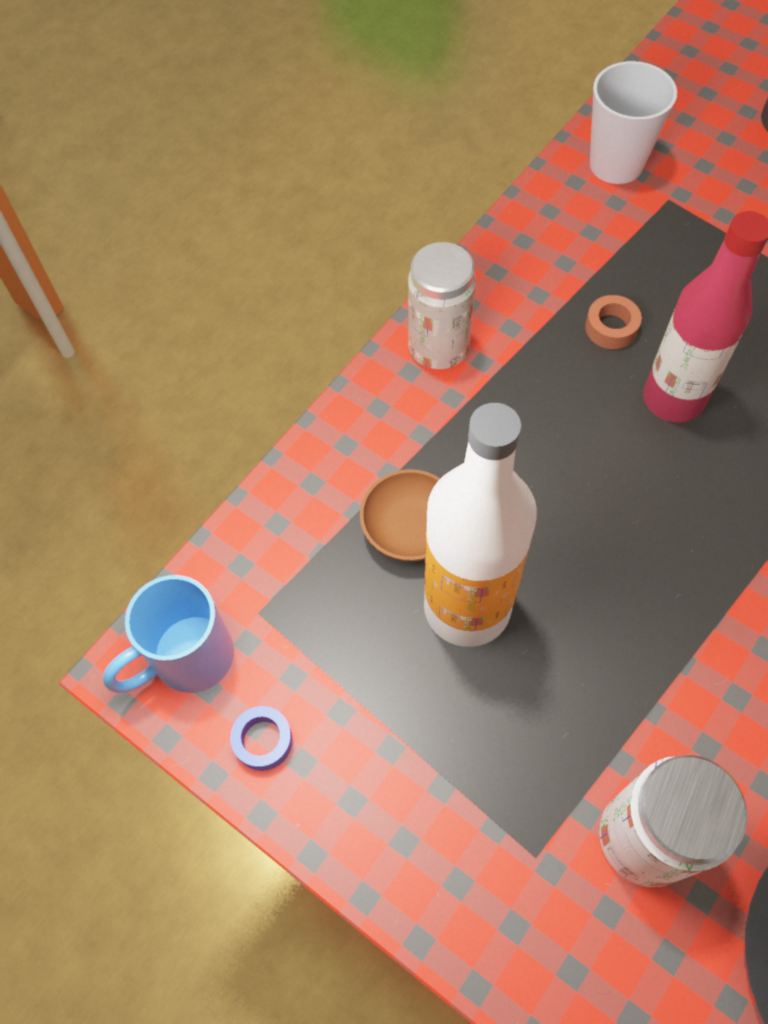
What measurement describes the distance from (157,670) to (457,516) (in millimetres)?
290

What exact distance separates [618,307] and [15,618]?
52.06 inches

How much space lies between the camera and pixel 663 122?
3.208 ft

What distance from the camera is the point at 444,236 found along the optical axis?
2.19m

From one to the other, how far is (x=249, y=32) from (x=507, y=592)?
2267mm

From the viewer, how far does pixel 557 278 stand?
39.04 inches

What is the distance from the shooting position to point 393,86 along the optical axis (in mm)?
2412

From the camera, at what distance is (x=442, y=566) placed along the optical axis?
0.69 metres

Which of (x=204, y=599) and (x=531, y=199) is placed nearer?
(x=204, y=599)

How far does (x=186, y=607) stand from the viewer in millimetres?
810

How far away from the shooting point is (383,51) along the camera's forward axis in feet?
8.10

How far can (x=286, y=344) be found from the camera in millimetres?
2069

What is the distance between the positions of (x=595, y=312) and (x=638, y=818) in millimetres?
511

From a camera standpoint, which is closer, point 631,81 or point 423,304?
point 423,304

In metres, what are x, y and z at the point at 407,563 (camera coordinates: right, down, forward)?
(0.021, 0.046, 0.853)

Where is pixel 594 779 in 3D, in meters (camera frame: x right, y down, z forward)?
(0.169, 0.214, 0.767)

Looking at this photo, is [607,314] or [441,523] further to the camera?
[607,314]
